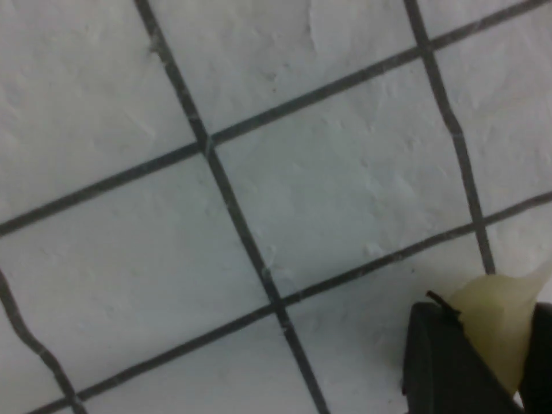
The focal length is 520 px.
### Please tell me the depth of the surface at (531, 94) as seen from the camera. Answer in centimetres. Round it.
Roughly 12 cm.

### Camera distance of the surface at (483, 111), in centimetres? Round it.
Roughly 12 cm.

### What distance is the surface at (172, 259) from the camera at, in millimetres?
Roughly 116 mm.

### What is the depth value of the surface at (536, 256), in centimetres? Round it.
Roughly 13 cm.

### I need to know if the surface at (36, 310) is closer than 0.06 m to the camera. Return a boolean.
False

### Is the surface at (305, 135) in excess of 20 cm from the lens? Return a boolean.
False

